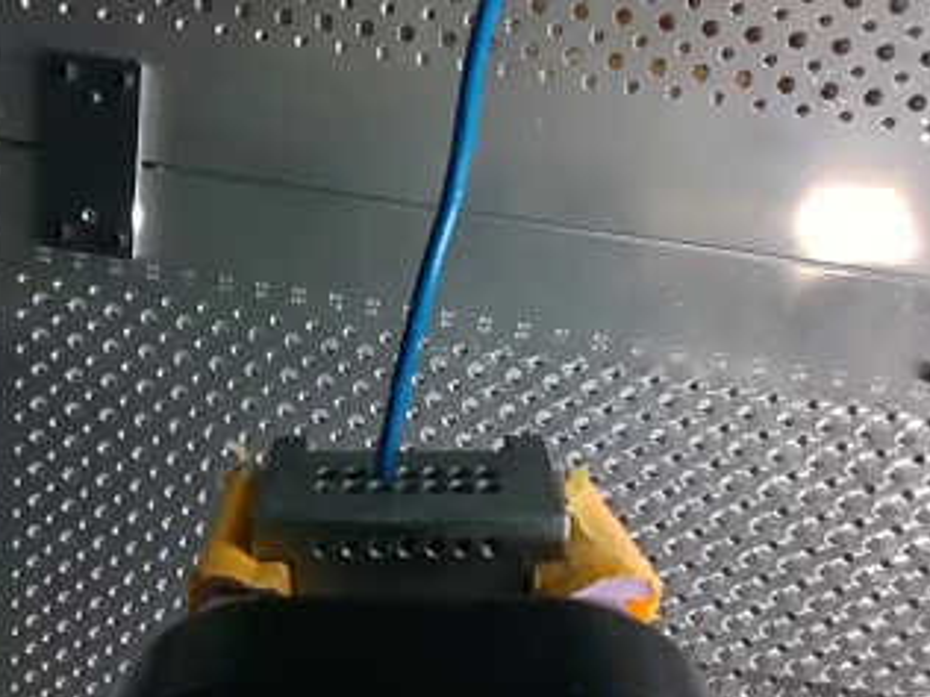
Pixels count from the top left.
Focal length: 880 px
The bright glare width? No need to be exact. 0.04 m.
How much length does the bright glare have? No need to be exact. 0.06 m.
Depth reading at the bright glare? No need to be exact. 0.43 m.
